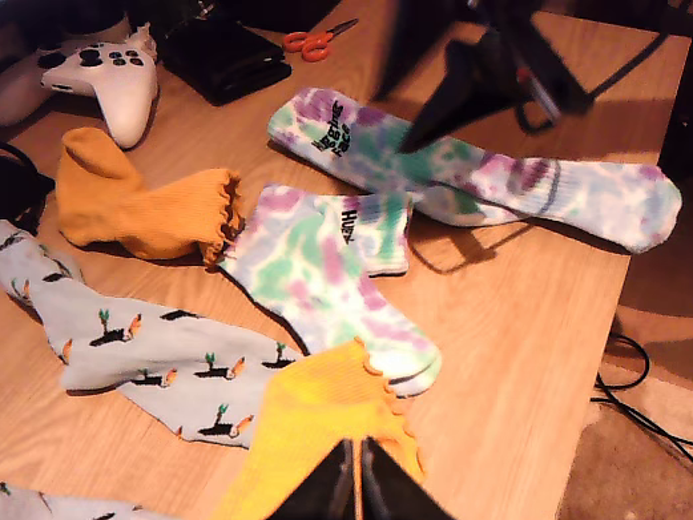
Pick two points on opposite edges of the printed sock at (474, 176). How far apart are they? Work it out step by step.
Actual span ≈ 31.5 cm
Edges: (269, 128), (673, 224)
Apparent span = √((673 - 269)² + (224 - 128)²) = 415 px
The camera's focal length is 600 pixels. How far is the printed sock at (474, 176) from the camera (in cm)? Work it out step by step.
Depth = focal length · actual span / apparent span = 600 · 31.5 / 415 = 45.5 cm
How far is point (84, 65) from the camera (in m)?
0.520
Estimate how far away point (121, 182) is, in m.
0.481
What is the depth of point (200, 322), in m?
0.348
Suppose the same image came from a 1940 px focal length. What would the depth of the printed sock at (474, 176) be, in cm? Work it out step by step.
Depth = focal length · actual span / apparent span = 1940 · 31.5 / 415 = 147.3 cm
